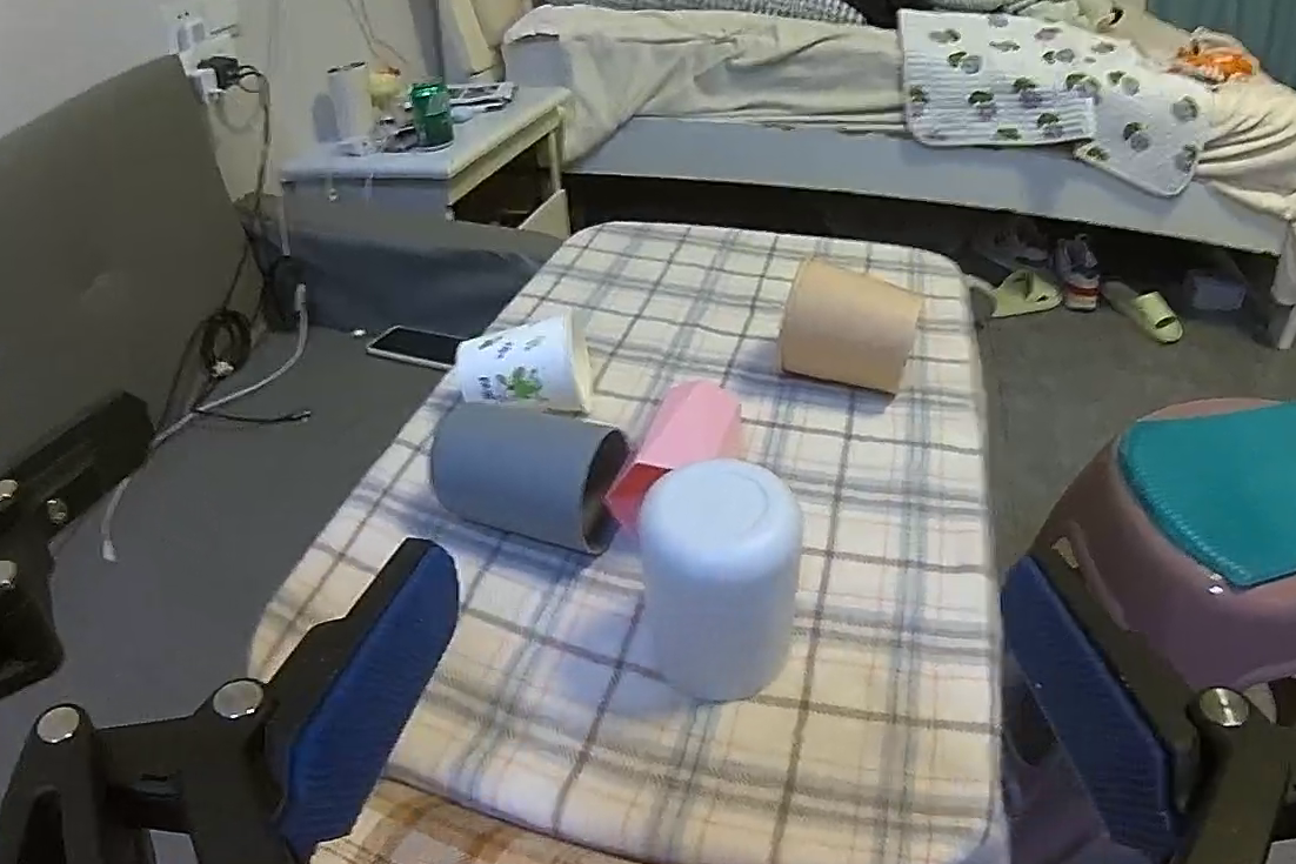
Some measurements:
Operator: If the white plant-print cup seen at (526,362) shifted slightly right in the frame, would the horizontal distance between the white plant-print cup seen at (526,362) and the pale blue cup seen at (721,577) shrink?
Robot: yes
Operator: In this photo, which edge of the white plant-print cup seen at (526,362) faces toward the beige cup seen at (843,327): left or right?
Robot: right
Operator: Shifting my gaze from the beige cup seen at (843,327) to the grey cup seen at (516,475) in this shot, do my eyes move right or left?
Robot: left
